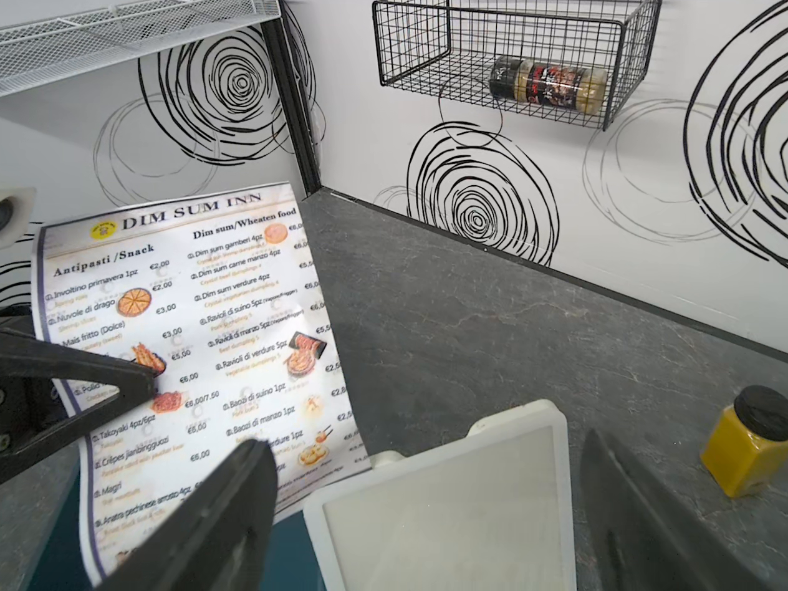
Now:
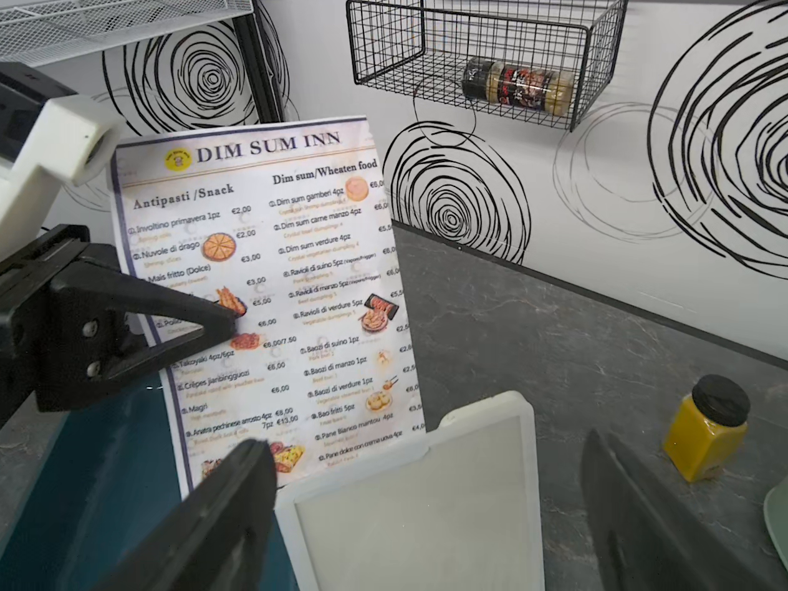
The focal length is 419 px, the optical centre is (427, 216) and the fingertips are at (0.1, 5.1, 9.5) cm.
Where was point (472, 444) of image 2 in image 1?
[501, 453]
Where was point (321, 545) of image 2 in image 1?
[348, 547]
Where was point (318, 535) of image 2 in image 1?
[345, 538]
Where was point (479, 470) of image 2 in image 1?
[507, 479]
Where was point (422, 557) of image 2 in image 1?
[448, 564]
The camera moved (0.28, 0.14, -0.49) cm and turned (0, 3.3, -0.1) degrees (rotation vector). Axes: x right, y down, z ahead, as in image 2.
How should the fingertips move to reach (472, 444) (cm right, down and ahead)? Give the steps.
Match in image 1: (501, 453)
Lens distortion: small
With the camera's turn undone = (501, 453) rotated by (0, -3.3, 0.1) degrees = (476, 451)
Disparity in y = 451 - 444 = 7 px, too small to triangulate
Depth by eye ≈ 26.9 cm
Right of the camera ≈ 2.9 cm
Down from the camera ≈ 13.7 cm
From the fingertips = (right, down, depth) - fingertips = (2.9, 13.7, 26.9) - (0.1, 5.1, 9.5) = (2.8, 8.6, 17.4) cm
Would the fingertips close on that exact spot? no
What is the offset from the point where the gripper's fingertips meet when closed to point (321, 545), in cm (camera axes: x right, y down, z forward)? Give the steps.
Match in image 1: (348, 547)
Lens distortion: small
With the camera's turn undone = (348, 547) rotated by (0, -3.3, 0.1) degrees = (322, 551)
Disparity in y = 551 - 545 = 6 px, too small to triangulate
Depth by eye ≈ 25.2 cm
Right of the camera ≈ -6.3 cm
Down from the camera ≈ 18.5 cm
From the fingertips = (right, down, depth) - fingertips = (-6.3, 18.5, 25.2) - (0.1, 5.1, 9.5) = (-6.4, 13.4, 15.7) cm
Would the fingertips close on that exact spot? no
